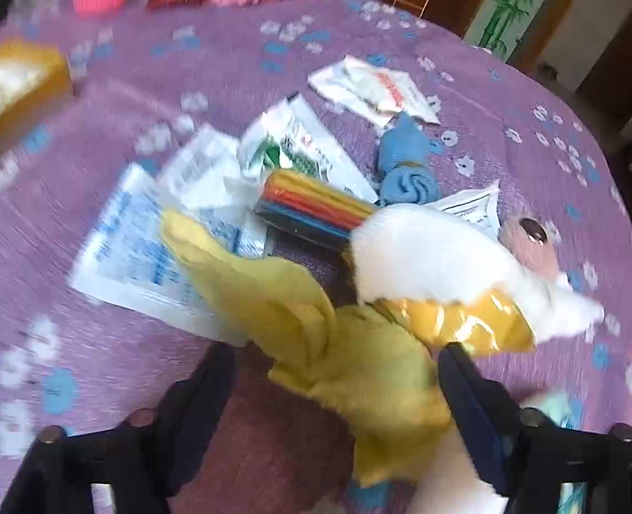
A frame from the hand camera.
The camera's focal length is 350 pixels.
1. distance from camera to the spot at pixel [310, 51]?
31.0 cm.
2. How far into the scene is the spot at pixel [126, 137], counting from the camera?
19.5 cm.
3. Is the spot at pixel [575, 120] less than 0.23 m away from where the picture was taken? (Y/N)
N.
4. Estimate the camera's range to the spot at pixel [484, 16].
87.1 cm.
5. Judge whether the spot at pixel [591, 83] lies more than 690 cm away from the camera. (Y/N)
N.
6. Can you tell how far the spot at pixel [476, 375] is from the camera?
8.8 cm.
